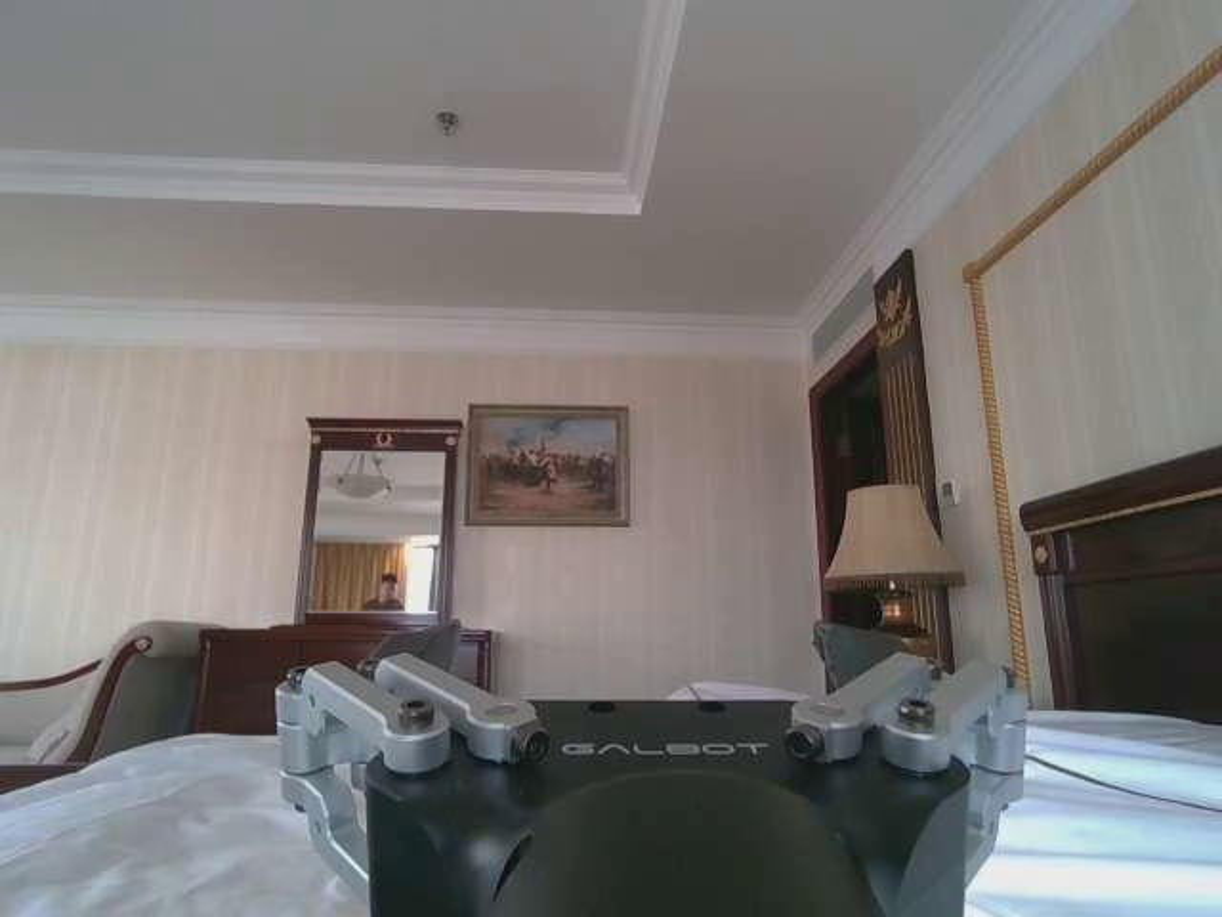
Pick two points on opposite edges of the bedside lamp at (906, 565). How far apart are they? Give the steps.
Actual size ≈ 35.7 cm
Endpoints: (840, 540), (952, 584)
Size in pixels = √((952 - 840)² + (584 - 540)²) = 120 px
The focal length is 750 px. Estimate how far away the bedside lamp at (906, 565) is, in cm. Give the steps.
Distance = focal length × actual size / size in pixels = 750 × 35.7 / 120 = 223.1 cm
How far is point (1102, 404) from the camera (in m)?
1.782
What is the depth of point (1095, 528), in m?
1.734
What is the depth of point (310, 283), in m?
3.515
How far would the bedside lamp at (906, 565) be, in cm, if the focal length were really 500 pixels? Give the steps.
Distance = focal length × actual size / size in pixels = 500 × 35.7 / 120 = 148.8 cm
